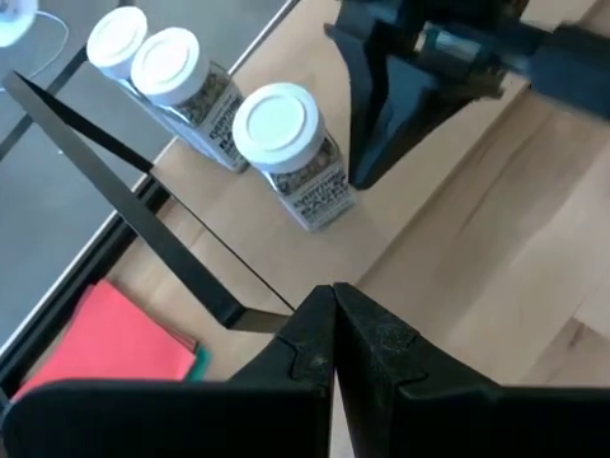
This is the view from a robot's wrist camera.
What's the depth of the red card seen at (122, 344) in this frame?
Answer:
336mm
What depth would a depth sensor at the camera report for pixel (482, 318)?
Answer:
289mm
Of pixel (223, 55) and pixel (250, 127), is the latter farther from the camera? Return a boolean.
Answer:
False
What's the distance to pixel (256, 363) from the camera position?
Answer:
65mm
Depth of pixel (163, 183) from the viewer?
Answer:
336mm
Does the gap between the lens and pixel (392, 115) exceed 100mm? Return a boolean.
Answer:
True
